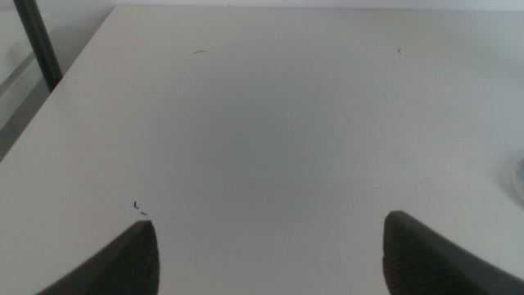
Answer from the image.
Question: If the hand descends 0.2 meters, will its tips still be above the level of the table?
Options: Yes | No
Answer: No

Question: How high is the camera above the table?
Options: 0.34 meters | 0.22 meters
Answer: 0.22 meters

